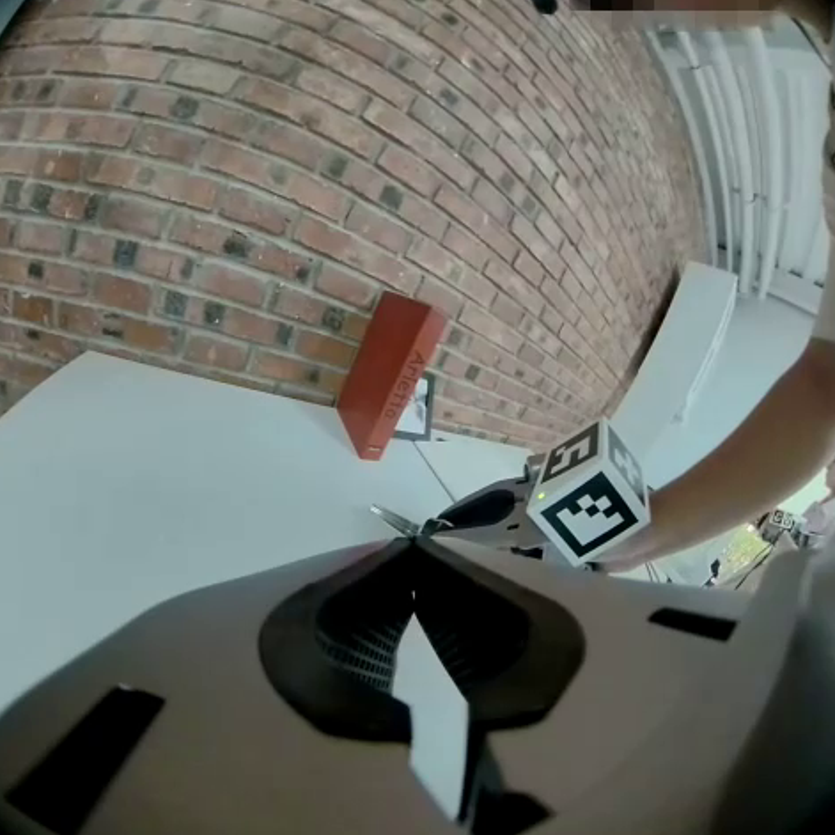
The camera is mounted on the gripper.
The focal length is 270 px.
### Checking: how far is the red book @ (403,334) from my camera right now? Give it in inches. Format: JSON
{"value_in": 15.0}

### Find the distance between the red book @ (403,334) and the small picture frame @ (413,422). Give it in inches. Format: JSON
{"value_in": 9.0}

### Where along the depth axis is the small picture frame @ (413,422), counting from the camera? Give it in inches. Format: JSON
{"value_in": 22.3}

